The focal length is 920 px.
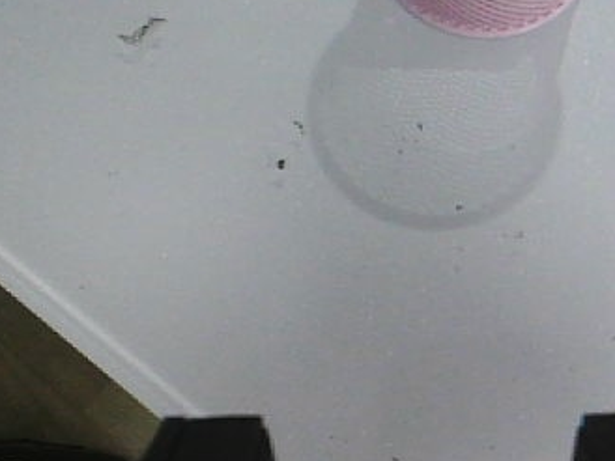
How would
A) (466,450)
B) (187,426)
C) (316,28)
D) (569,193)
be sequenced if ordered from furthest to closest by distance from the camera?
(316,28) > (569,193) > (466,450) > (187,426)

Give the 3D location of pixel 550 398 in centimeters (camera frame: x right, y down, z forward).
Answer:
(8.0, 5.6, 29.8)

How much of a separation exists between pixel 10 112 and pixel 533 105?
18.9 cm

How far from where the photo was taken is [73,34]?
1.162ft

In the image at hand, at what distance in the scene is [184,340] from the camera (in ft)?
1.029

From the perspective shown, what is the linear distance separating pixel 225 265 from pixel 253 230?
1.6 centimetres

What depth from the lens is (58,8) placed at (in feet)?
1.175

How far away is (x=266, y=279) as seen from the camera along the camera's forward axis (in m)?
0.319

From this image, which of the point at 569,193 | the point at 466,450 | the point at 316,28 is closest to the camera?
the point at 466,450

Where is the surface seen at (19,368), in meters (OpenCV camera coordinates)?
(-0.324, 0.157, 1.088)

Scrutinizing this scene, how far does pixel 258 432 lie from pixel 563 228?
23.2cm

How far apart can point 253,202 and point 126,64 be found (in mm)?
73

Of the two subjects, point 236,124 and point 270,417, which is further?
point 236,124

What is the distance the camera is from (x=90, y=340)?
317 millimetres

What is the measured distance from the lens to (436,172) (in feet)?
1.071

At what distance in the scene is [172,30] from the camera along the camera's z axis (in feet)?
1.155

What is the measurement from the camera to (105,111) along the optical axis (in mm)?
343

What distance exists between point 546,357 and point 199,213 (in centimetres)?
13.0

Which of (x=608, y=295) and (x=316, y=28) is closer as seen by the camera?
(x=608, y=295)

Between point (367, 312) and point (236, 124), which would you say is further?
point (236, 124)

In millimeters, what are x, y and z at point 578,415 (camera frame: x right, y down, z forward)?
(89, 61, 295)

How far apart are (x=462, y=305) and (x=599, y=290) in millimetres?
47

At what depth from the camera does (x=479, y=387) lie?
0.987 feet
